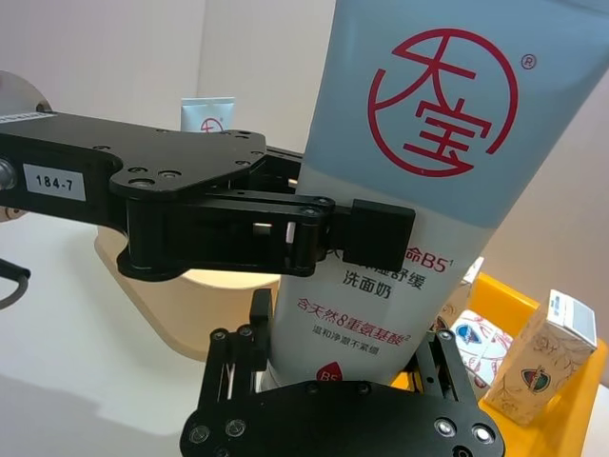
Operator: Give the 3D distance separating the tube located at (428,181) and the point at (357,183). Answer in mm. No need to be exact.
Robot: My estimate is 18 millimeters.
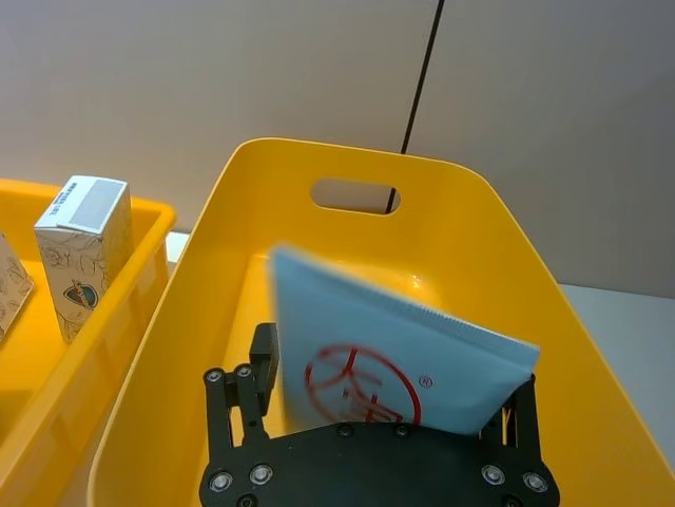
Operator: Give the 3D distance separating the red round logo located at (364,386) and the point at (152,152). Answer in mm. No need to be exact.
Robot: My estimate is 320 millimeters.
